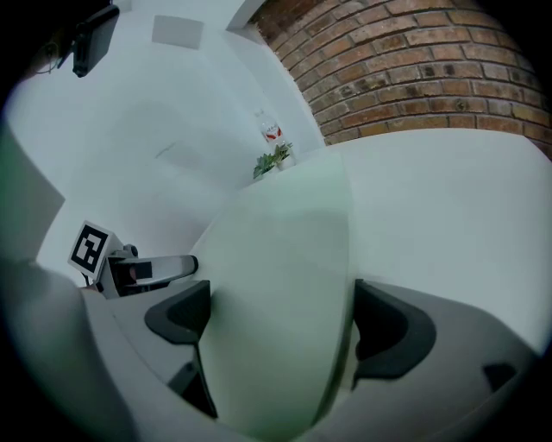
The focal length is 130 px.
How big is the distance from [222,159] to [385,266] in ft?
1.903

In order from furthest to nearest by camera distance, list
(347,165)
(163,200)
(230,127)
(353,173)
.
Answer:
(230,127) > (163,200) > (347,165) > (353,173)

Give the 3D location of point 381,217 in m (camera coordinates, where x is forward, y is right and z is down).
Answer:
(0.142, 0.136, -0.003)

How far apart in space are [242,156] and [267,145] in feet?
0.494

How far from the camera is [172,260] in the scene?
13.4cm

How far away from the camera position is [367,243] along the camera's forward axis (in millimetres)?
131

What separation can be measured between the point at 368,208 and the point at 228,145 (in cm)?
55.0

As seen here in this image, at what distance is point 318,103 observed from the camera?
478 millimetres

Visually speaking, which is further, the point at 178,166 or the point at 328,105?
the point at 328,105

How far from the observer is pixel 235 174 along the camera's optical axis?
1.716ft

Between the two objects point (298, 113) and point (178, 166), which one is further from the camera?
point (298, 113)

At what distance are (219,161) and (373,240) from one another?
0.549 metres

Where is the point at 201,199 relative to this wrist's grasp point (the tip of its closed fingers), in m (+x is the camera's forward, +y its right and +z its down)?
(0.349, -0.275, -0.132)

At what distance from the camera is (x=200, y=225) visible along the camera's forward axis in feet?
1.521

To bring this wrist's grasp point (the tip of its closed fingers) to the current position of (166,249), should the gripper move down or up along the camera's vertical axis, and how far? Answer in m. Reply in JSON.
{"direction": "down", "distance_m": 0.055}

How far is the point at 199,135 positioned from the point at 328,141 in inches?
24.31

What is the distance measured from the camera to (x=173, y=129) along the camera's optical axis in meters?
0.352

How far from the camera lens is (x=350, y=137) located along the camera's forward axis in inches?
20.59

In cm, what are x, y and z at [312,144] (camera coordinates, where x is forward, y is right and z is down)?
(57.2, 17.9, -36.9)

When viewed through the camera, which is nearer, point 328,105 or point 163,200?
point 163,200

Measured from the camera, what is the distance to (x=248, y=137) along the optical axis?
1.756 ft

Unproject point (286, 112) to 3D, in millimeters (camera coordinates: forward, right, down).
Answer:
(460, 47, -455)

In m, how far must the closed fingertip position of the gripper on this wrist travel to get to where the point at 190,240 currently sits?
0.465

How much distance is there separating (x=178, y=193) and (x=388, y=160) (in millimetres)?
613

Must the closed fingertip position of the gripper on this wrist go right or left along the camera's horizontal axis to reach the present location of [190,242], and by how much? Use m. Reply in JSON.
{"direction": "left", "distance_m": 0.318}

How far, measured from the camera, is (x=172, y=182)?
0.384 metres

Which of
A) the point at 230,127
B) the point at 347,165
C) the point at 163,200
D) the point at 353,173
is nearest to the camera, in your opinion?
the point at 353,173
